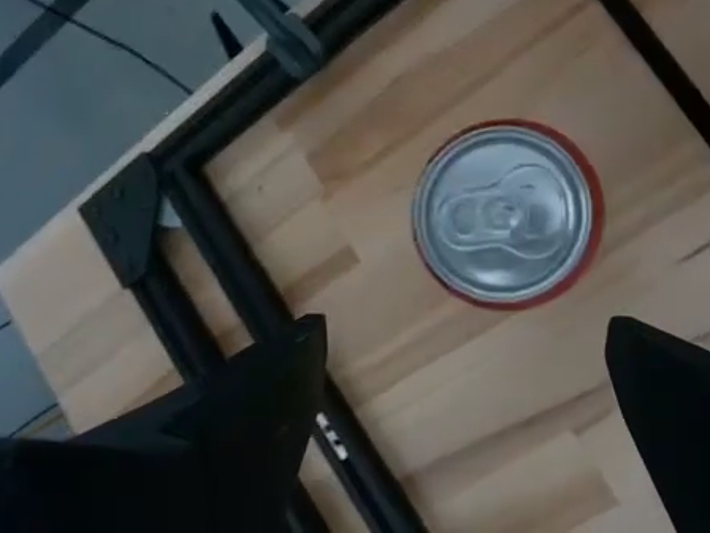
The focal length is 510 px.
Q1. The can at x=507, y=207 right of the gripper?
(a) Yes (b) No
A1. (a)

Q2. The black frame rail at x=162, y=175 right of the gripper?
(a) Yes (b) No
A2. (b)

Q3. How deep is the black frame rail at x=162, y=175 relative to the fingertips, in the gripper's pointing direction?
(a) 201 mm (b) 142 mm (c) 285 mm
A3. (a)

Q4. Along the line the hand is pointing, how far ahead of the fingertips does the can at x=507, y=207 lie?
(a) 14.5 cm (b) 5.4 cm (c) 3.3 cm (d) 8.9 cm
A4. (b)

